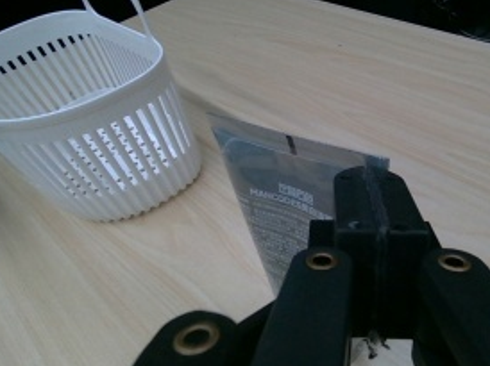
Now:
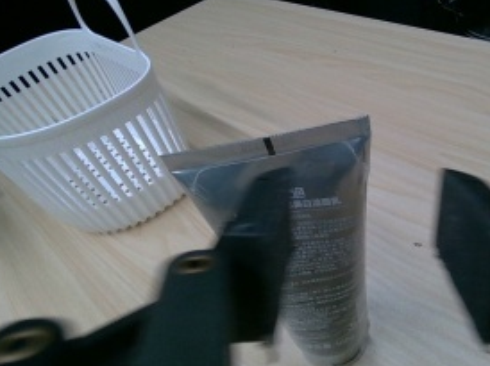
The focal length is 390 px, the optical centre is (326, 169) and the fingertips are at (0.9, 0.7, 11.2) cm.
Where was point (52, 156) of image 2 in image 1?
[60, 141]
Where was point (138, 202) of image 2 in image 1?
[143, 191]
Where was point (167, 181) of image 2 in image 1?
[173, 171]
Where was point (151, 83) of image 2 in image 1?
[163, 71]
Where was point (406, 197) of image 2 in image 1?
[415, 195]
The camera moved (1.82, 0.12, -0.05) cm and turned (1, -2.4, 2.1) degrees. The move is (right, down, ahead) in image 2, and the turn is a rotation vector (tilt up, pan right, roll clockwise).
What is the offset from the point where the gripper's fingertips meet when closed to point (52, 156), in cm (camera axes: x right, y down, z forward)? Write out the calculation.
Same point in image 1: (60, 141)
Lens distortion: small
Corrected for the turn = (60, 141) rotated by (-1, 2.4, -2.1) degrees = (83, 158)
Parallax in x = 83 - 52 = 31 px
Pixels from centre = 83 - 326 = -243 px
Depth = (focal length * move right - pixels from centre * move ahead) / parallax = (390 * 1.82 - (-243) * (-0.05)) / 31 = (709.8 - 12.15) / 31 = 697.65 / 31 = 22.5 cm
Right of the camera ~ -16.0 cm
Down from the camera ~ -0.8 cm
Offset = (right, down, depth) - fingertips = (-16.0, -0.8, 22.5) - (0.9, 0.7, 11.2) = (-16.9, -1.5, 11.3) cm
Would closing now pinch that exact spot? no
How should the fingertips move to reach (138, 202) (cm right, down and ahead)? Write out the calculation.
Same point in image 1: (143, 191)
Lens distortion: small
Corrected for the turn = (143, 191) rotated by (-1, 2.4, -2.1) degrees = (163, 204)
Parallax in x = 163 - 138 = 25 px
Pixels from centre = 163 - 326 = -163 px
Depth = (focal length * move right - pixels from centre * move ahead) / parallax = (390 * 1.82 - (-163) * (-0.05)) / 25 = (709.8 - 8.15) / 25 = 701.65 / 25 = 28.1 cm
Right of the camera = (x - centre x) * depth / focal length = (138 - 326) * 28.1 / 390 = -13.5 cm
Down from the camera = (y - centre y) * depth / focal length = (202 - 169) * 28.1 / 390 = 2.4 cm
Offset = (right, down, depth) - fingertips = (-13.5, 2.4, 28.1) - (0.9, 0.7, 11.2) = (-14.4, 1.7, 16.9) cm
Would closing now pinch that exact spot? no
